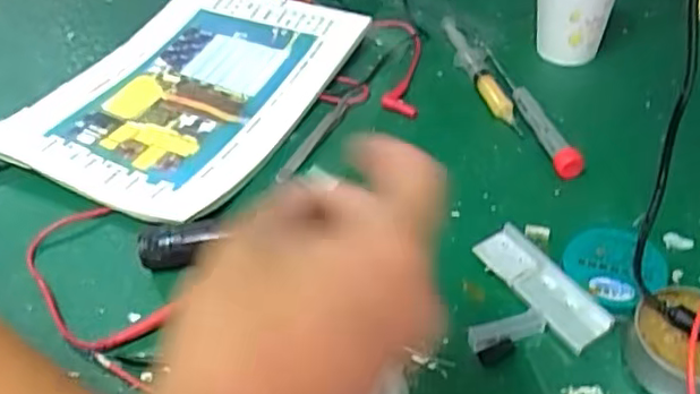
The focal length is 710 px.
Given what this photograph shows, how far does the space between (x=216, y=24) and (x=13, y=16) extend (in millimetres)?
265

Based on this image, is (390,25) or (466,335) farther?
(390,25)

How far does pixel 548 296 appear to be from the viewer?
1.483 ft

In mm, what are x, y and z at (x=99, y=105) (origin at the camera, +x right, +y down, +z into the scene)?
(-215, -78, 611)

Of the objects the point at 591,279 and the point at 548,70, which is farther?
the point at 548,70

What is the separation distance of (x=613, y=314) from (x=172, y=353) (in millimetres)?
294

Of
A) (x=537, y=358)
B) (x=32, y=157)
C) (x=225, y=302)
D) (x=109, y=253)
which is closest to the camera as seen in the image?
(x=225, y=302)

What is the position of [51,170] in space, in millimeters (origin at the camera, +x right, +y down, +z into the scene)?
(-237, -21, 566)

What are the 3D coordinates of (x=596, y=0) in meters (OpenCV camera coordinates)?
(0.203, -0.162, 0.587)

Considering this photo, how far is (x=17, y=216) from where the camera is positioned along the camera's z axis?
22.03 inches

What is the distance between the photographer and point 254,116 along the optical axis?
59.0cm

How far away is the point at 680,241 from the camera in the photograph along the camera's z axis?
1.581ft

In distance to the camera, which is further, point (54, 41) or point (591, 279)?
point (54, 41)

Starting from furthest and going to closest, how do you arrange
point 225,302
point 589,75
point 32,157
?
point 589,75, point 32,157, point 225,302

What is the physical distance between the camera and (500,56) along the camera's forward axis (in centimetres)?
67.5

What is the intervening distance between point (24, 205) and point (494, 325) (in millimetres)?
375

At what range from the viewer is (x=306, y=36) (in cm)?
66.3

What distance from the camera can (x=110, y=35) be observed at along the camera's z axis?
0.722m

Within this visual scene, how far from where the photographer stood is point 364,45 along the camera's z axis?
66.5 centimetres

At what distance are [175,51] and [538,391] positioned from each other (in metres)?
0.458

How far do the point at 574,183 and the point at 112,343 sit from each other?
1.121 ft

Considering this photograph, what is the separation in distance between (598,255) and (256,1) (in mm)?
420

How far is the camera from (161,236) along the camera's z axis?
488 millimetres
